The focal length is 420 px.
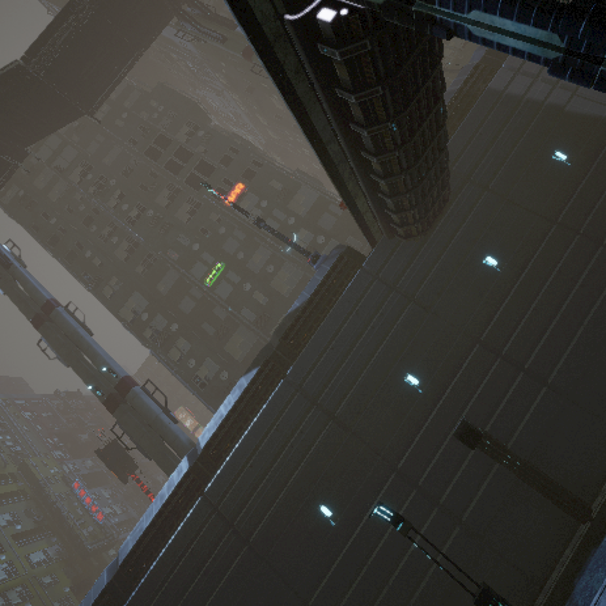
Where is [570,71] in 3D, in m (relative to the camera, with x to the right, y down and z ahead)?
(3.79, -3.29, 5.32)

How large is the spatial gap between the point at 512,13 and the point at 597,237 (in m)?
13.9

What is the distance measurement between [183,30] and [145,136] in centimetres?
1012

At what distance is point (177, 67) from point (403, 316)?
5190 centimetres

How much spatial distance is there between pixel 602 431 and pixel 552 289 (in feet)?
17.5

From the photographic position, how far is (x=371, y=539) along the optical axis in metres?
16.5

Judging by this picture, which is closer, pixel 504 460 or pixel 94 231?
pixel 504 460

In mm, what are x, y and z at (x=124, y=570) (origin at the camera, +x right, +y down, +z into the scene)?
(-7618, 11508, 20353)

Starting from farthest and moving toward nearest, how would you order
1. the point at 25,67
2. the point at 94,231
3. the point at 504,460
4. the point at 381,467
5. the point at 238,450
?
the point at 94,231
the point at 25,67
the point at 238,450
the point at 381,467
the point at 504,460

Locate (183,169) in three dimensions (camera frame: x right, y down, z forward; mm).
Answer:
(-10310, -11863, 36981)

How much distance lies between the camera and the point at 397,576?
1593cm

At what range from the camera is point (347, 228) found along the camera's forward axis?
32014 mm

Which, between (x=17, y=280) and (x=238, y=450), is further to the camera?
(x=17, y=280)

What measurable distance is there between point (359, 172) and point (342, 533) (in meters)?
13.7

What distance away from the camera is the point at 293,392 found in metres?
18.8

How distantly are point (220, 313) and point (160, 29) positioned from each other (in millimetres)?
23301

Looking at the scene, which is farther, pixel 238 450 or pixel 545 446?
pixel 238 450

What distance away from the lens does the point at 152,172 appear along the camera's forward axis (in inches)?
1597

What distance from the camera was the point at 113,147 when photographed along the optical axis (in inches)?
1697

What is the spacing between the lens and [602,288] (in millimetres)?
15268

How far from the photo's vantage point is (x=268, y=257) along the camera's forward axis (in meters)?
34.0

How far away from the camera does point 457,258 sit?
57.2ft

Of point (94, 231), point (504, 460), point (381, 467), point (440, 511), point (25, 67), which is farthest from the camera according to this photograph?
point (94, 231)
